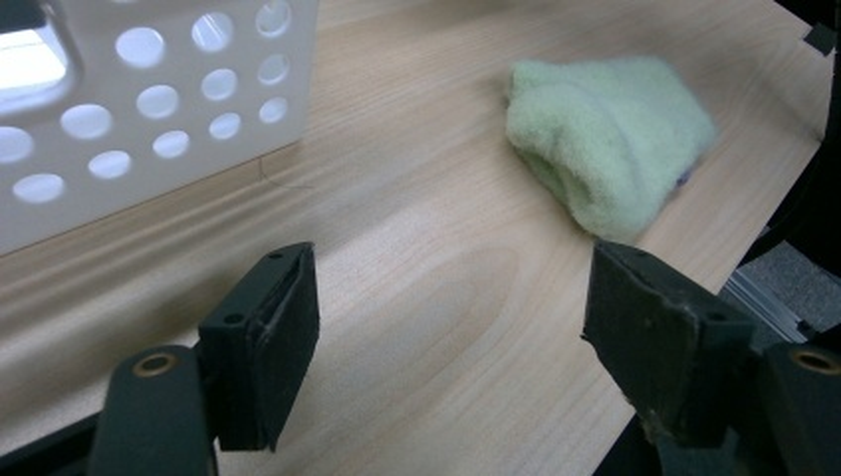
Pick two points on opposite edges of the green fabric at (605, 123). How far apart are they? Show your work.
True size ≈ 7.4 cm
Opposite edges: (551, 63), (669, 194)
Size in the image = sqrt((669 - 551)^2 + (194 - 63)^2) = 176 px
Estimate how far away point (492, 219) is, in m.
0.159
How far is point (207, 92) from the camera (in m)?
0.108
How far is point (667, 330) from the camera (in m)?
0.069
